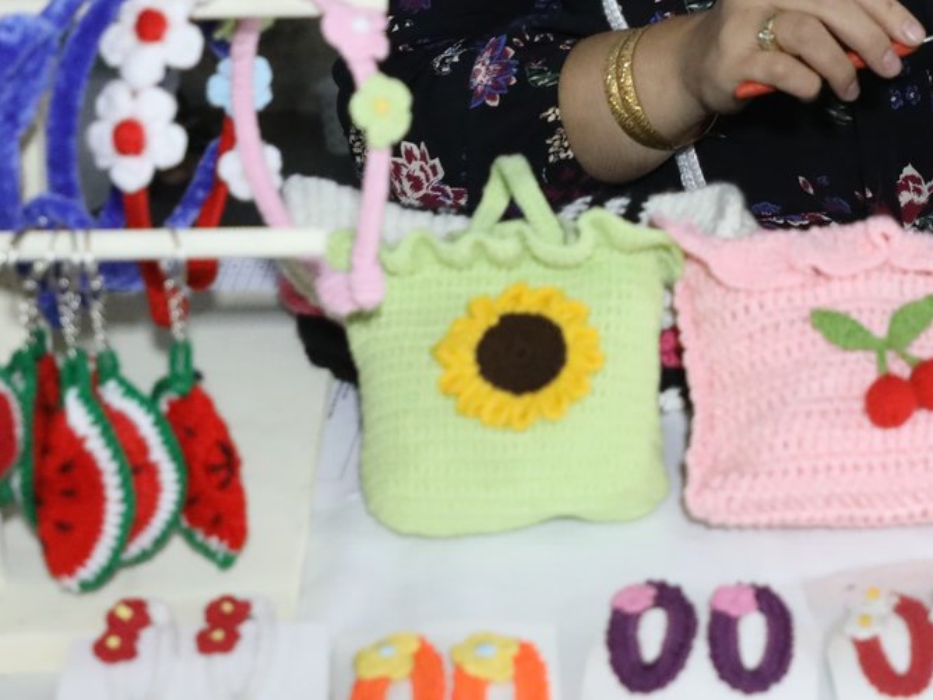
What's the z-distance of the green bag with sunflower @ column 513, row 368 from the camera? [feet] ~5.3 feet.
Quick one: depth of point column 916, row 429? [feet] ~5.3 feet.
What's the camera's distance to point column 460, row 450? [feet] ~5.3 feet.
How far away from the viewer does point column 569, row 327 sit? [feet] ~5.3 feet.
